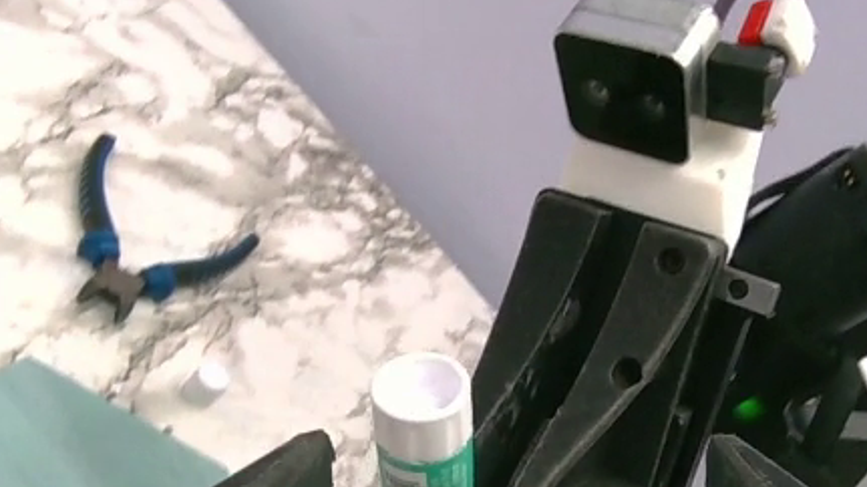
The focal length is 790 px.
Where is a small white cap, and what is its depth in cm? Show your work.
Pixel: (206, 385)
Endpoints: (189, 404), (222, 366)
Size in the image = √((222 − 189)² + (404 − 366)²) = 50 px
Actual size ≈ 3.0 cm
Distance = focal length × actual size ÷ size in the image = 790 × 3.0 ÷ 50 = 47.4 cm
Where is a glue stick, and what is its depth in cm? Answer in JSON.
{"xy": [419, 389], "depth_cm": 15.0}
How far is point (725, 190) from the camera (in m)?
0.231
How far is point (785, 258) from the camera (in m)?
0.299
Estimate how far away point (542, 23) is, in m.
0.694
